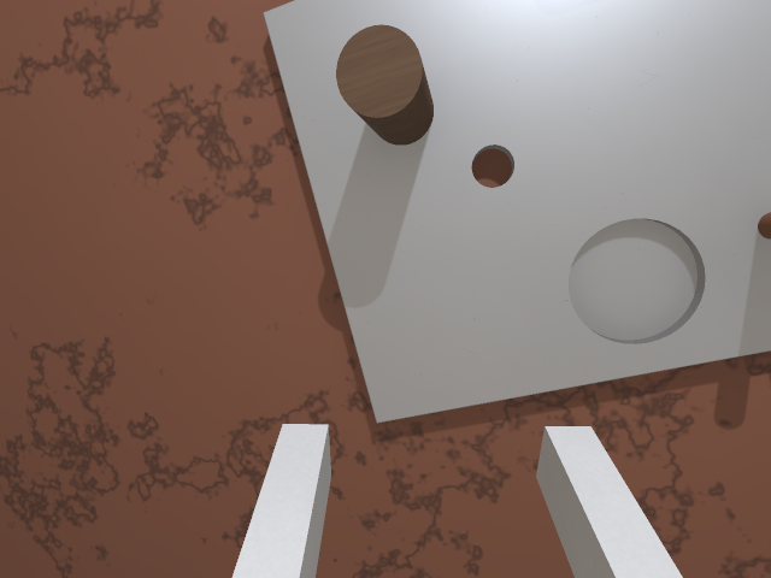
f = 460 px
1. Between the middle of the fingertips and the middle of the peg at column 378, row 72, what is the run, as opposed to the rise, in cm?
9.5
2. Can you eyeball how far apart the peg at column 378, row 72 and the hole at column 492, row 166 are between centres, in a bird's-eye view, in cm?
4.2
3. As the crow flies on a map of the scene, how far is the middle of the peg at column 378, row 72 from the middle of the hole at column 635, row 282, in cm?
11.4
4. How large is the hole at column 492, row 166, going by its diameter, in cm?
1.6
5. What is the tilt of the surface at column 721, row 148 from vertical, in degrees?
90
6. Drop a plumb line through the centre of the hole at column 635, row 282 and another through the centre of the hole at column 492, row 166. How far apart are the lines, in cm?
7.1
